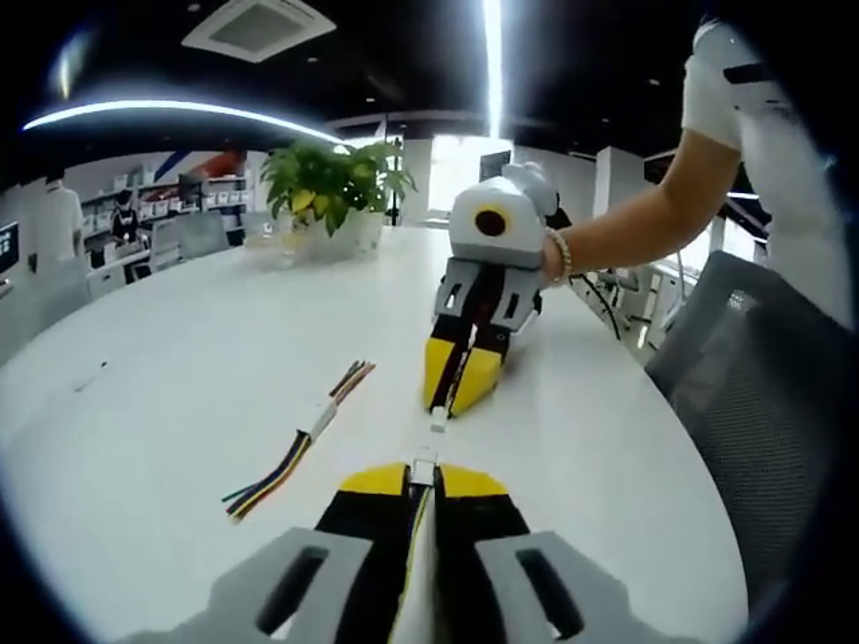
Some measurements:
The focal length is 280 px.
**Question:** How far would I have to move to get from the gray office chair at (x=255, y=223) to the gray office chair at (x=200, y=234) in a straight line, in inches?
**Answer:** 54.4

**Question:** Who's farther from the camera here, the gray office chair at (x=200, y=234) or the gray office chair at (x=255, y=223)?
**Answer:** gray office chair at (x=200, y=234)

